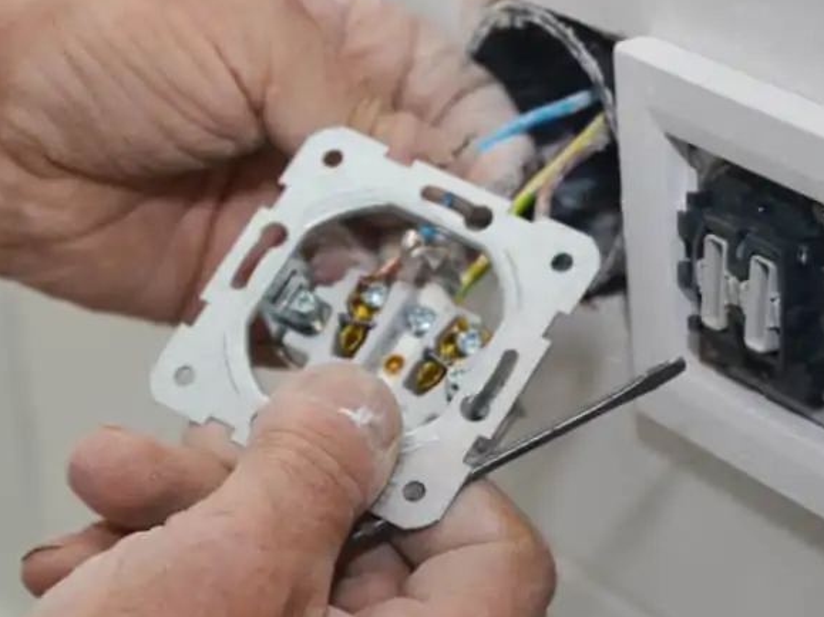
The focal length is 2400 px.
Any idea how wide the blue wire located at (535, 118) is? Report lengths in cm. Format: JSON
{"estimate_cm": 0.3}
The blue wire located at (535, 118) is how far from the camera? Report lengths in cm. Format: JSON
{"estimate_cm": 43.8}
